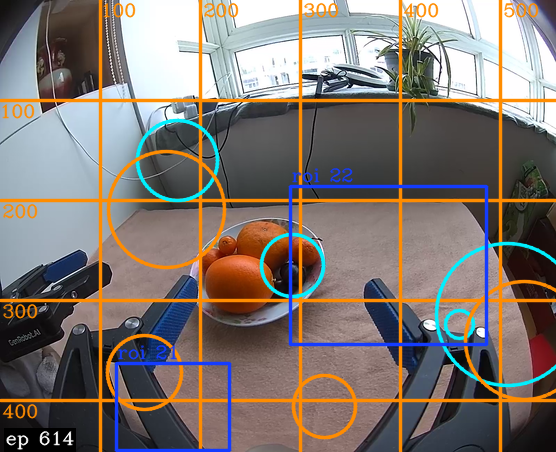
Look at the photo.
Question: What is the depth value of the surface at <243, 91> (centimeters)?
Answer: ~112.9 cm

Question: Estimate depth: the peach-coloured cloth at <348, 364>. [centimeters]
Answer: ~16.5 cm

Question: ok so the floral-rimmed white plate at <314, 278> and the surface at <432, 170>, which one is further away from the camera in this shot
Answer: the surface at <432, 170>

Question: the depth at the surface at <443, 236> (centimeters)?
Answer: ~26.6 cm

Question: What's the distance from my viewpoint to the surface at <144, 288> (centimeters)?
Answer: ~29.7 cm

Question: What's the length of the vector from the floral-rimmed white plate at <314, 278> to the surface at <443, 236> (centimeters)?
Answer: ~22.6 cm

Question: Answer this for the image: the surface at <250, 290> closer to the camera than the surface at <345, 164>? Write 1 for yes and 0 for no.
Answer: 1

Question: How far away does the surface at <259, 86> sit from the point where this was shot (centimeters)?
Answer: ~111.5 cm

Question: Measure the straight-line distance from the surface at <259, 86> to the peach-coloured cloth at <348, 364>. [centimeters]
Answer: ~135.7 cm

